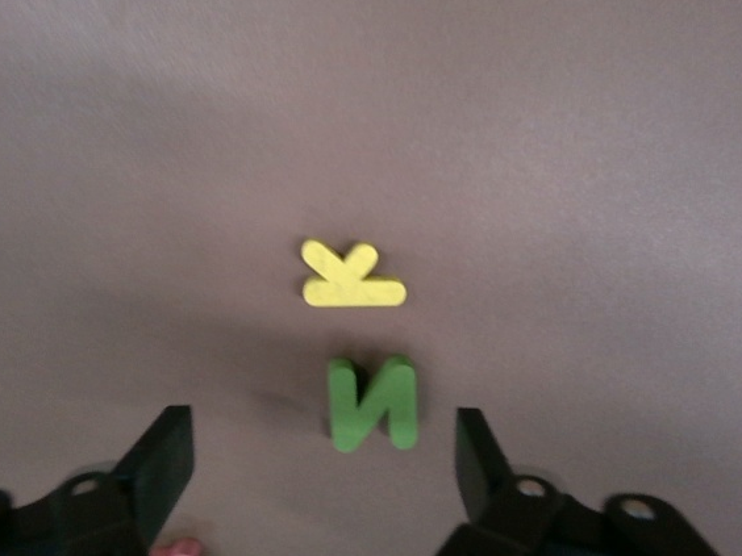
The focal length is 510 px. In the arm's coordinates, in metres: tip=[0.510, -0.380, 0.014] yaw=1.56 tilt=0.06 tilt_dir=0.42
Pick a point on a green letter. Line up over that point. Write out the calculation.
Green letter: pixel (391, 393)
Spot straight below the gripper: (324, 423)
Error right in the picture ≈ 0.023 m
Error up in the picture ≈ 0.011 m
Picture right, in the arm's axes = (cos(yaw), sin(yaw)) = (cos(1.56), sin(1.56)) = (0.011, 1.000)
Picture up, in the arm's axes = (-sin(yaw), cos(yaw)) = (-1.000, 0.011)
Move = error right × picture right + error up × picture up = 0.023 × (0.011, 1.000) + 0.011 × (-1.000, 0.011) = (-0.011, 0.023) m
Target = tip + move = (0.510, -0.380) + (-0.011, 0.023) = (0.499, -0.357) m
Length of the move = √((-0.011)² + 0.023²) = 0.025 m
Lined up before moving (within 0.02 m)? 0.025 ≥ 0.02, so no
